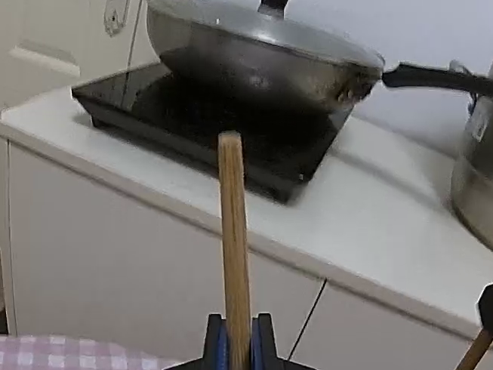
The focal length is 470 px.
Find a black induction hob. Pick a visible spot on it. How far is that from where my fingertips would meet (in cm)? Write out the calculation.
Where the fingertips would meet: at (238, 333), depth ≈ 13.1 cm
Black induction hob: at (166, 112), depth ≈ 48.7 cm
Ahead = object depth − fingertip depth = 48.7 − 13.1 = 35.6 cm
Right of the fingertips ≈ -7.7 cm
Down from the fingertips ≈ -14.0 cm
Total distance = √(ahead² + right² + down²) = √(35.6² + (-7.7)² + (-14.0)²) = 39.0 cm
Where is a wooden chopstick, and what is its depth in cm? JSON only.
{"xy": [233, 228], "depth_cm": 11.7}
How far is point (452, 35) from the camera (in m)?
0.69
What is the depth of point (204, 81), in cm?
51.1
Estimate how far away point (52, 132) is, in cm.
47.2
